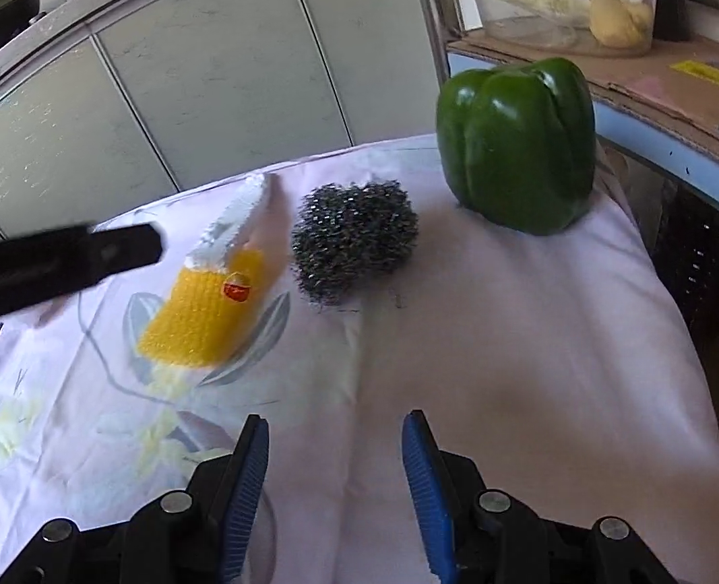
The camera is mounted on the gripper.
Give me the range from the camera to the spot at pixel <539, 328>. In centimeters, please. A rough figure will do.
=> Roughly 16 centimeters
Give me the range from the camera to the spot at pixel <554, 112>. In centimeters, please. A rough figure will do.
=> Roughly 16 centimeters
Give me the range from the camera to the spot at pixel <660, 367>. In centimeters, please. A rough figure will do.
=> Roughly 13 centimeters
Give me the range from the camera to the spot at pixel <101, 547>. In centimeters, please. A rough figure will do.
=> Roughly 6 centimeters
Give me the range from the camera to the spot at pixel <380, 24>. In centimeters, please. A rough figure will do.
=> Roughly 77 centimeters
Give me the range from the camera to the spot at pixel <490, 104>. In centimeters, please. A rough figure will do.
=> Roughly 17 centimeters
